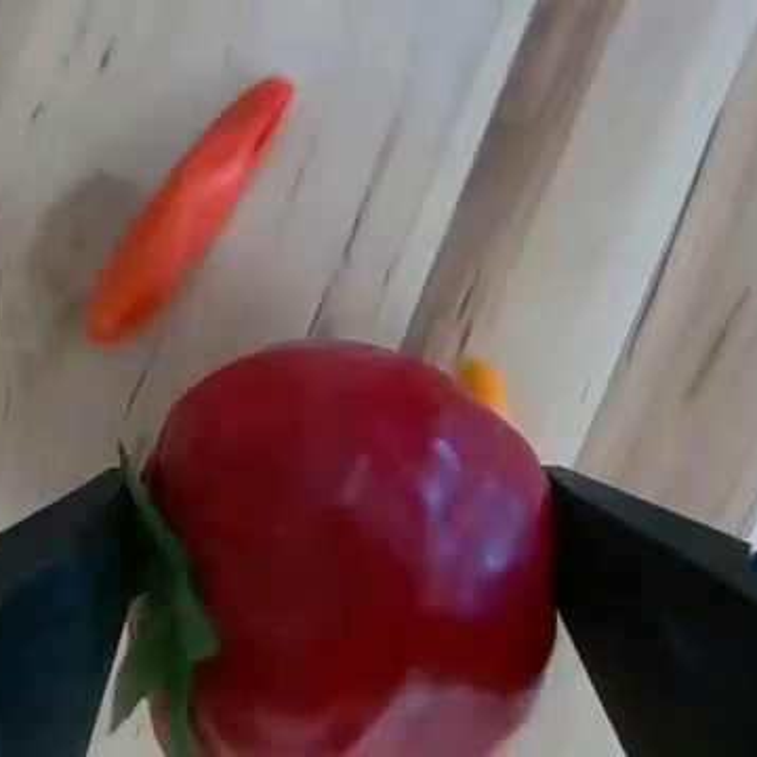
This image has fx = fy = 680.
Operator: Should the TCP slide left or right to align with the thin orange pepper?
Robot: Left
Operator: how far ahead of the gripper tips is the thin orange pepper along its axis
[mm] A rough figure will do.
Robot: 30 mm
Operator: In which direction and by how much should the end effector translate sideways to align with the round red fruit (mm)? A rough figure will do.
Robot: Left: 5 mm
